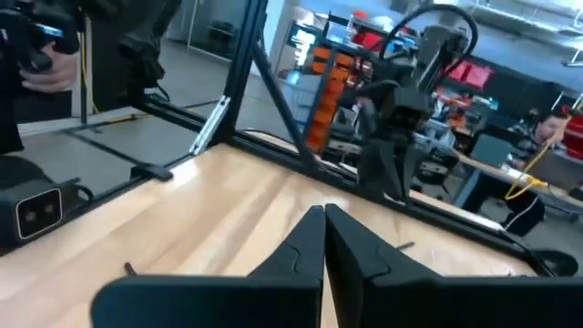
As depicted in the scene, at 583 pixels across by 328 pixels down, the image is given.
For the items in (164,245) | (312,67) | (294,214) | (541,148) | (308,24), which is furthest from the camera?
(308,24)

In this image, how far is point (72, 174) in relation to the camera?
1706 millimetres

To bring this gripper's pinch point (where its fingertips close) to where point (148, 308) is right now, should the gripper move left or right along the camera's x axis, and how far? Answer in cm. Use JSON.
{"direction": "left", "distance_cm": 2.9}

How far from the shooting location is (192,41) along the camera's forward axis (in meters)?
4.994

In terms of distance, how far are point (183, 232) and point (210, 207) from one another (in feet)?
0.242

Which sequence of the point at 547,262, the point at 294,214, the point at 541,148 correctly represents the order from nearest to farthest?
the point at 294,214, the point at 547,262, the point at 541,148

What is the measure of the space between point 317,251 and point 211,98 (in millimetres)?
3387

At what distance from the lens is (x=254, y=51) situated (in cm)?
59.7

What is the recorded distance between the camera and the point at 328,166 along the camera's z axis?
0.693 metres

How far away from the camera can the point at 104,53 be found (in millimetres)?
2285

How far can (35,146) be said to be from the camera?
6.044 ft

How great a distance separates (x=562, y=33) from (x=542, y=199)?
9.292 feet

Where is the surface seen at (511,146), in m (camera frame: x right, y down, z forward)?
(1.438, -0.121, 1.923)

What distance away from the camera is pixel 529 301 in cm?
3.5

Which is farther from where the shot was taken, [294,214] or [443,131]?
[443,131]

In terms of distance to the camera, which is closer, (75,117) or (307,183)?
(307,183)

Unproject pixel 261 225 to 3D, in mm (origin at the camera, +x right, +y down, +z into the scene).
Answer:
(-46, 90, 439)

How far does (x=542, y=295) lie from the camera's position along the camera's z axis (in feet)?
0.113

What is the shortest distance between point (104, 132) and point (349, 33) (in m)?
2.100

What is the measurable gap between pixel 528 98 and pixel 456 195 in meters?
2.183

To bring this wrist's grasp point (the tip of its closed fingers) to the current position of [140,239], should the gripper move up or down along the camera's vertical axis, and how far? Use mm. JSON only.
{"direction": "down", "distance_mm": 68}

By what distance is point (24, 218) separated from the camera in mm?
274

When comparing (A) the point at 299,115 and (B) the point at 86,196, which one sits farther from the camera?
(A) the point at 299,115

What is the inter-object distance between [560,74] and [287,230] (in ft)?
15.763

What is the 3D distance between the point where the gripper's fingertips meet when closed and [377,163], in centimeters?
27.1

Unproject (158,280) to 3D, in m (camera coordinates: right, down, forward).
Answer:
(-0.016, 0.014, 0.035)

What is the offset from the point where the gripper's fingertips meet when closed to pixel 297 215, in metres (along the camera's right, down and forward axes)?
(-0.003, 0.066, 0.385)
